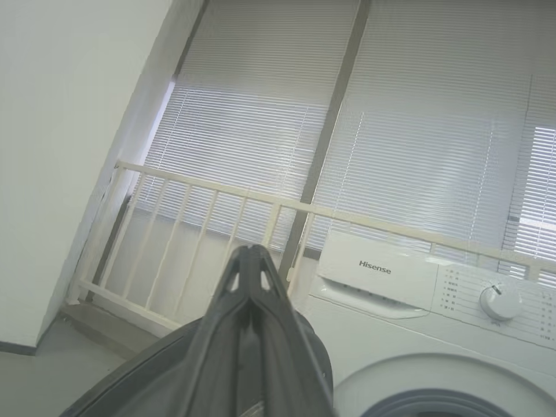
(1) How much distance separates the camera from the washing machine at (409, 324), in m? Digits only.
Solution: 0.455
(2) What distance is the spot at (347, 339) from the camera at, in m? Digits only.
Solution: 0.470
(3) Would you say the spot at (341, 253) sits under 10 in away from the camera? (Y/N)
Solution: N.
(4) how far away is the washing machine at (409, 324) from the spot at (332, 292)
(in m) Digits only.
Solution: 0.125
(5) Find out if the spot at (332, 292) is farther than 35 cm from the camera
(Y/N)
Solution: Y.
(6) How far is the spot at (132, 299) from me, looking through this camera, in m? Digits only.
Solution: 1.418
